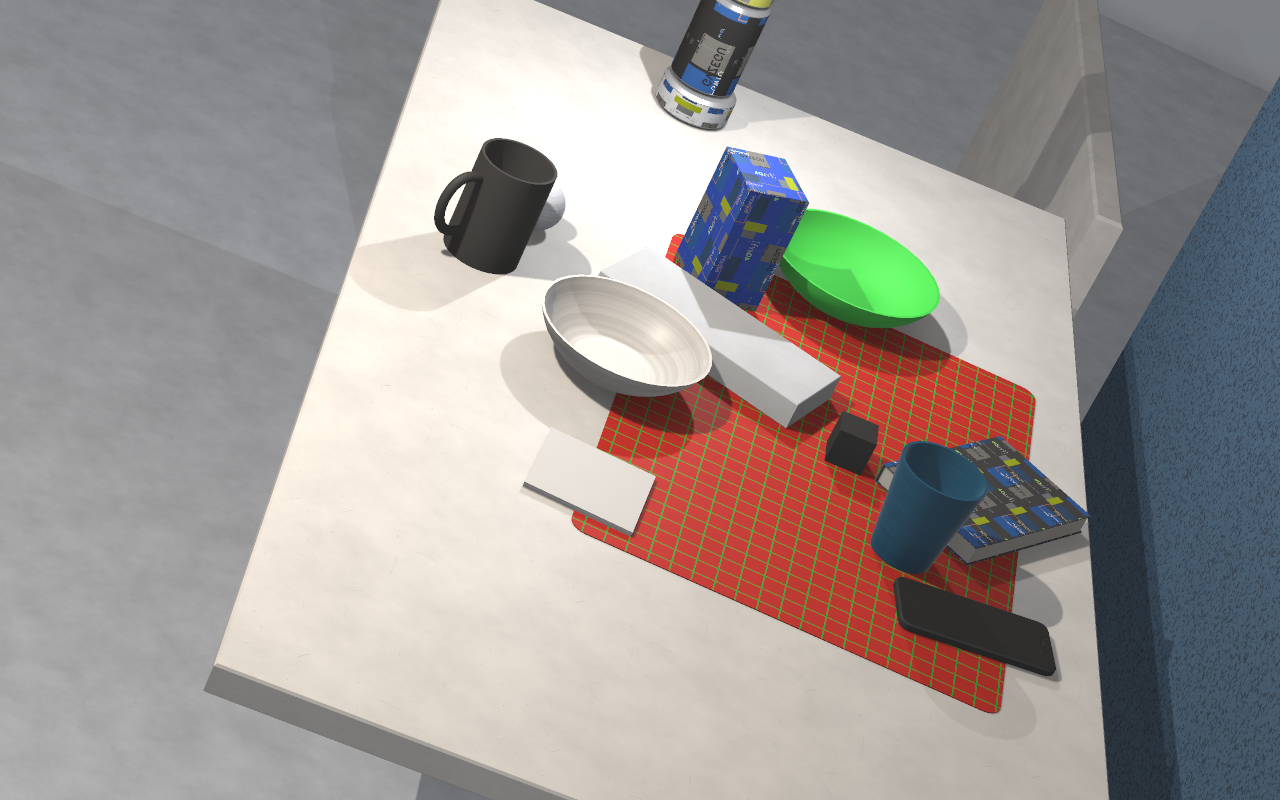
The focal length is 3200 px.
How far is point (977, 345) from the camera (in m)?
3.320
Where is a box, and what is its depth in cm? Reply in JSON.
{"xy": [735, 341], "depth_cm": 306.0}
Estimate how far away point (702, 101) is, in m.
3.460
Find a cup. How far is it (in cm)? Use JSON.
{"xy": [926, 505], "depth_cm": 284.6}
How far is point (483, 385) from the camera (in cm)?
287.2
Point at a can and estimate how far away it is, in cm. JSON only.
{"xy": [693, 104], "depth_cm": 346.0}
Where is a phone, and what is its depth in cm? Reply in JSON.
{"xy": [973, 626], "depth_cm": 284.8}
